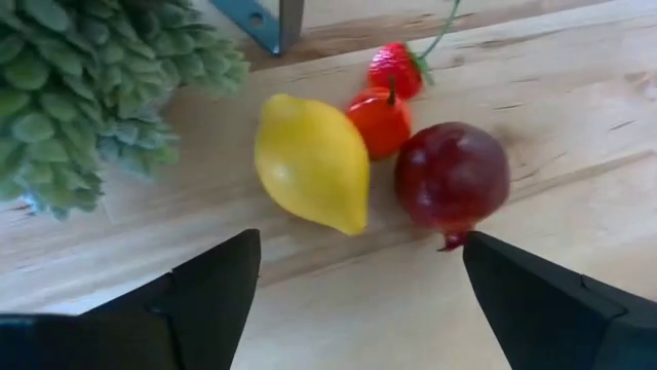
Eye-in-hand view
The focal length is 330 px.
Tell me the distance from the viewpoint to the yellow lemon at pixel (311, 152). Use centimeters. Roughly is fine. 13cm
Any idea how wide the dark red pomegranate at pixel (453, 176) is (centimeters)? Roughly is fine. 5cm
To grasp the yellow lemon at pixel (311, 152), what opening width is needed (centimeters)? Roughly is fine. 5cm
